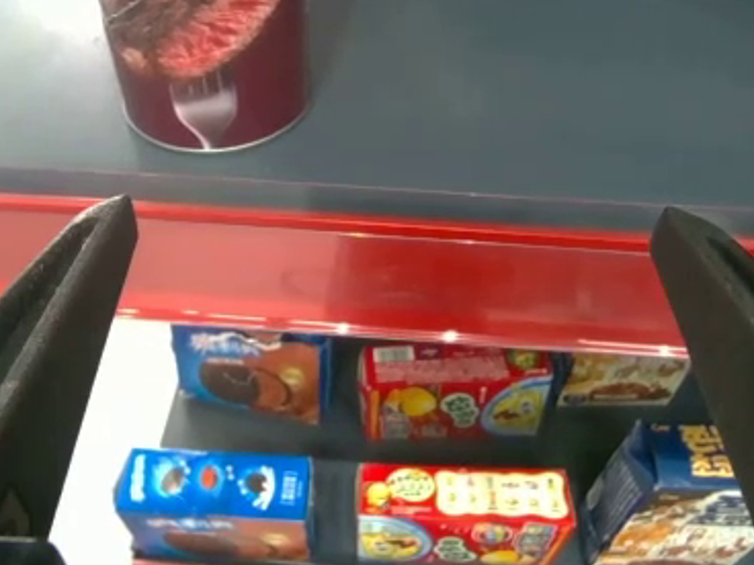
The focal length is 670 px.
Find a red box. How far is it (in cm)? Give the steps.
Pixel: (443, 512)
Edge pixels: (360, 513), (575, 519)
Span in the image = √((575 − 360)² + (519 − 513)²) = 215 px
True span ≈ 15.5 cm
Depth = focal length × true span / span in the image = 670 × 15.5 / 215 = 48.3 cm
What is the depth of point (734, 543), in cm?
47.7
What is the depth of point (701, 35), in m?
0.272
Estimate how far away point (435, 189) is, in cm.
21.4
